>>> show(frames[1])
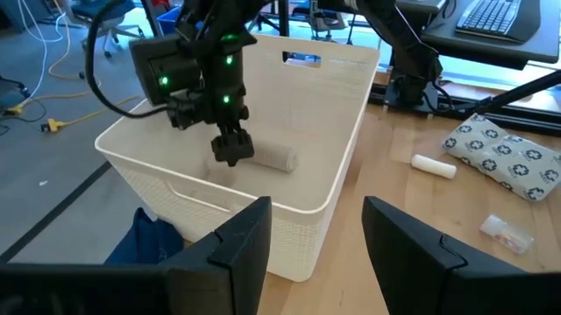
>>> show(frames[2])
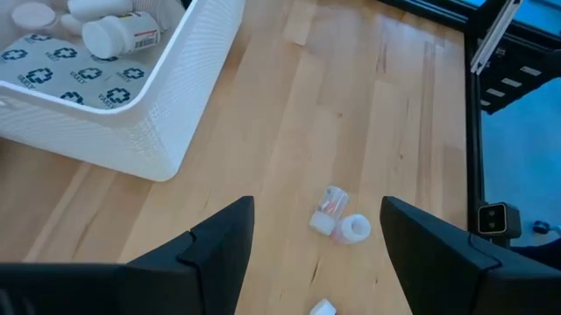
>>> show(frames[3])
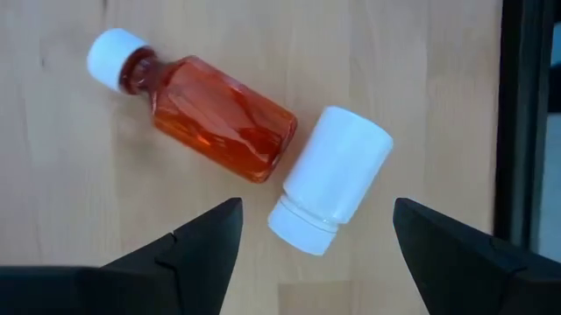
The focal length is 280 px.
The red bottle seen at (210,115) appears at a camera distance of 14.4 centimeters.
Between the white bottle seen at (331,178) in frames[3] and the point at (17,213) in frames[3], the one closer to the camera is the white bottle seen at (331,178) in frames[3].
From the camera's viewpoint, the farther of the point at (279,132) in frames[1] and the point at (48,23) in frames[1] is the point at (48,23) in frames[1].
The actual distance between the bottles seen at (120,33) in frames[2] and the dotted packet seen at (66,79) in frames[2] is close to 9.0 centimeters.
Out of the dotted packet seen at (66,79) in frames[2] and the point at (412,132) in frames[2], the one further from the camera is the point at (412,132) in frames[2].
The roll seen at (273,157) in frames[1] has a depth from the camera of 56.7 centimeters.
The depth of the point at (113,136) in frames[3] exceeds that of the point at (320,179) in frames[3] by 2.7 centimeters.
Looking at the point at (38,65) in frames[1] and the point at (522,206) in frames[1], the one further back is the point at (38,65) in frames[1].
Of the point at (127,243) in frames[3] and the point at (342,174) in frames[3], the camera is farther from the point at (127,243) in frames[3].
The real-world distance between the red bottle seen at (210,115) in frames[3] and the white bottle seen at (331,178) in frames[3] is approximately 6.9 centimeters.
